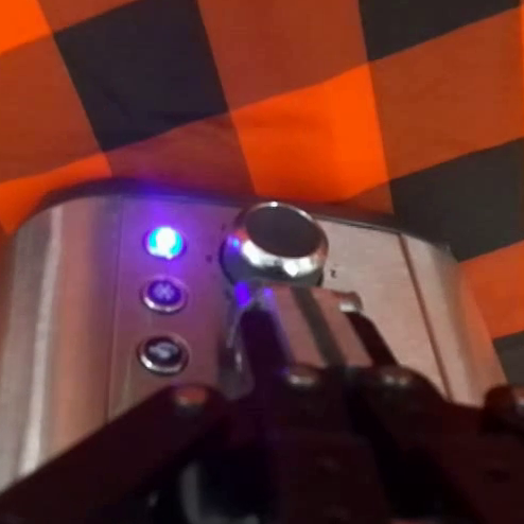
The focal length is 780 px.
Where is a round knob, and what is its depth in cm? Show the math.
Location: (274, 250)
Opposite edges: (226, 240), (327, 244)
Apparent span = sqrt((327 - 226)^2 + (244 - 240)^2) = 101 px
Physical span ≈ 2.4 cm
Distance from the camera = focal length * physical span / apparent span = 780 * 2.4 / 101 = 18.5 cm
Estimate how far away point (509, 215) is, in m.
0.240
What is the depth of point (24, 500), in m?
0.097
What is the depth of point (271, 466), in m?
0.101
